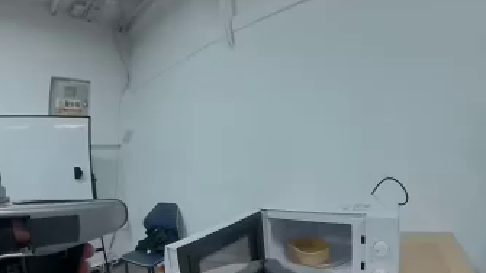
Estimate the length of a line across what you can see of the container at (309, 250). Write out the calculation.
Actual span ≈ 13.9 cm
Opposite edges: (289, 251), (330, 251)
Apparent span = 330 - 289 = 41 px
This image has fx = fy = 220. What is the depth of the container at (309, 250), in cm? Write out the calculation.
Distance = focal length × actual span / apparent span = 220 × 13.9 / 41 = 74.6 cm
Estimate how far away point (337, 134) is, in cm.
109.0
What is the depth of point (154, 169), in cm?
188.6
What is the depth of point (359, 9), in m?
1.015
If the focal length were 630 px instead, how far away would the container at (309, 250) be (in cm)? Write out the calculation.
Distance = focal length × actual span / apparent span = 630 × 13.9 / 41 = 213.6 cm
